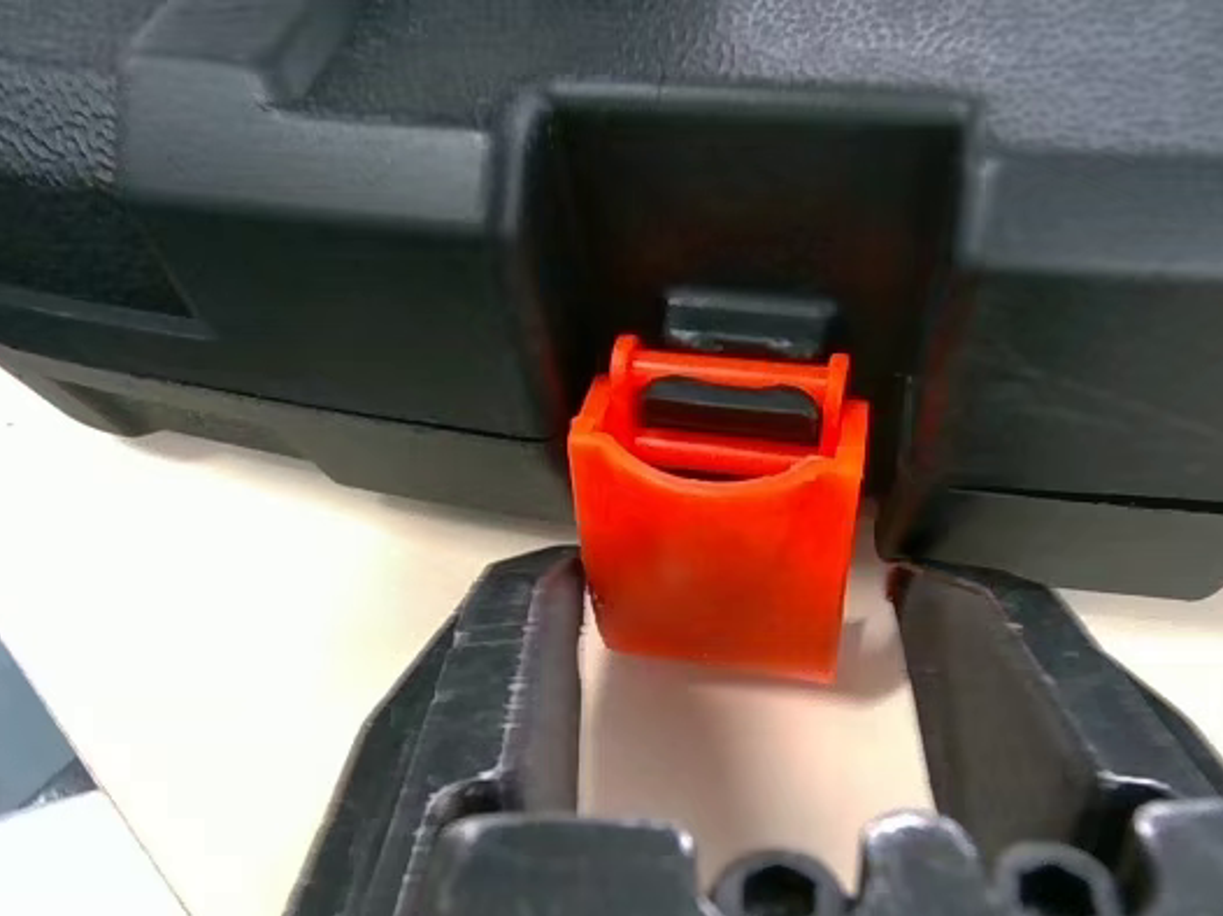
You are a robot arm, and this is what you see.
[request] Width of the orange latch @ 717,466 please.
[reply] 2.6 centimeters
